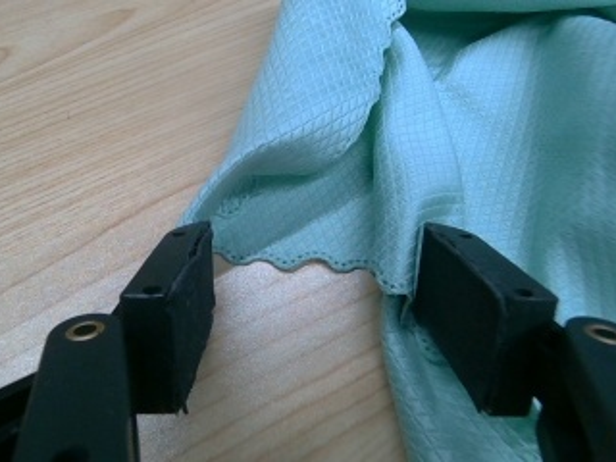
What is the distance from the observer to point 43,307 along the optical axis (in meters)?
0.102

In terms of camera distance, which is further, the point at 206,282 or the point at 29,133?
the point at 29,133

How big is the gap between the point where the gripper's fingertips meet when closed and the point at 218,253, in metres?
0.025

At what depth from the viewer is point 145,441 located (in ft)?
0.293

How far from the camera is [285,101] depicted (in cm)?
11.4

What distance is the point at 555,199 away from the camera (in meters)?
0.113

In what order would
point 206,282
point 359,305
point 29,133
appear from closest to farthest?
point 206,282 < point 359,305 < point 29,133

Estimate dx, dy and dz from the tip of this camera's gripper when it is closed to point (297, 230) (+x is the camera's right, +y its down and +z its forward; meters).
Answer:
(-0.004, -0.008, 0.006)

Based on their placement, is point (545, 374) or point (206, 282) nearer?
point (545, 374)

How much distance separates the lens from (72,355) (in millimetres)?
57

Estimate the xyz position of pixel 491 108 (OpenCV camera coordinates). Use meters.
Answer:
(0.060, -0.040, 0.141)

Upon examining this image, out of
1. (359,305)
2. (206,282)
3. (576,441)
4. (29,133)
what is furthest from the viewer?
(29,133)

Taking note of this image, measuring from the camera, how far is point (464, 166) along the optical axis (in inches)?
4.80

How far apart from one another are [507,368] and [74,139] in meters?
0.136

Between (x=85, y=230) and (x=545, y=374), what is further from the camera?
(x=85, y=230)

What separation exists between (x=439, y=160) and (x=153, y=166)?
0.084 metres

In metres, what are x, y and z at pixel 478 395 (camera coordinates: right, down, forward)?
(0.029, 0.028, 0.073)

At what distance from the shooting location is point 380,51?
0.128 m

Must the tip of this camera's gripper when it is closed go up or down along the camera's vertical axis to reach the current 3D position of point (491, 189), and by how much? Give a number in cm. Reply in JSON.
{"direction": "up", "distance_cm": 1.8}

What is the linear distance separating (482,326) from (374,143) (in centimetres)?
6.7

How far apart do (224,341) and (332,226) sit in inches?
1.73

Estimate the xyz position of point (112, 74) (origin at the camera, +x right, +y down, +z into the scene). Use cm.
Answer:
(-7.2, -5.8, 14.9)

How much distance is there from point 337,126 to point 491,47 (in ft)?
0.251

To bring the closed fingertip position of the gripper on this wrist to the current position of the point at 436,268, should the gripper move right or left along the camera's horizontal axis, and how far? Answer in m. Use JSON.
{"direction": "right", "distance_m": 0.025}

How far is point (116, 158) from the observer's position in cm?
12.9

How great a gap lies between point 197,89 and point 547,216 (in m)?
0.117

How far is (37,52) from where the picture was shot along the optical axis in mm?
152
